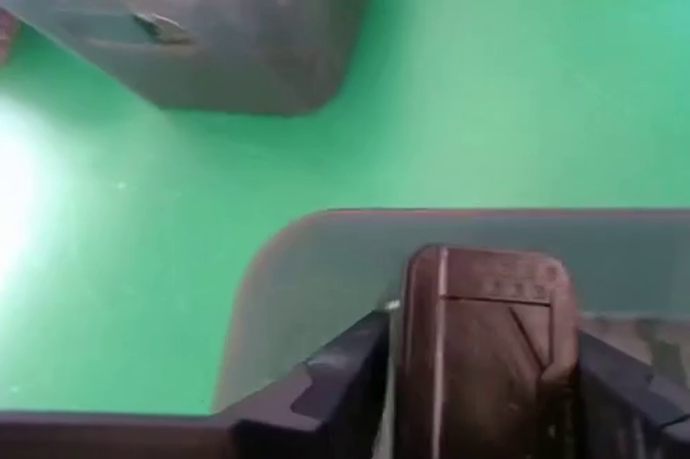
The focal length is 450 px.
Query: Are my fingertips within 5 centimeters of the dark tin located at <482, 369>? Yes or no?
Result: yes
